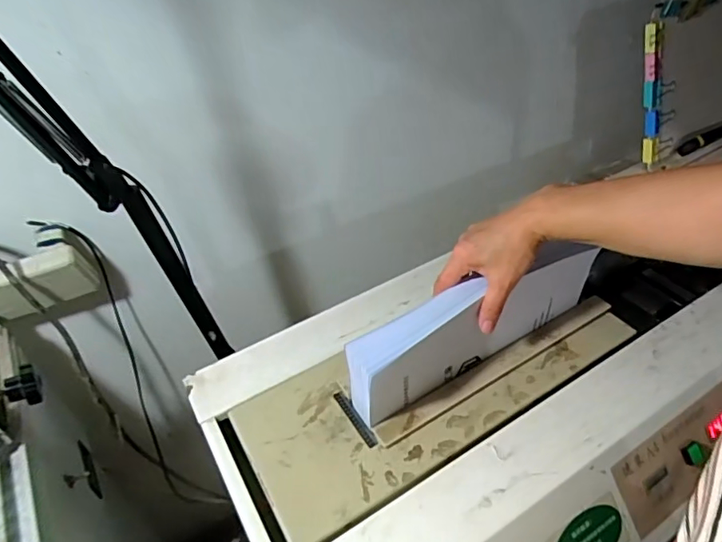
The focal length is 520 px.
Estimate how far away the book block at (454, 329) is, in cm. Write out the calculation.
Opposite edges: (349, 395), (595, 247)
Actual size ≈ 30.5 cm
Size in the image = √((595 − 349)² + (395 − 247)²) = 287 px
Distance from the camera = focal length × actual size / size in the image = 520 × 30.5 / 287 = 55.3 cm
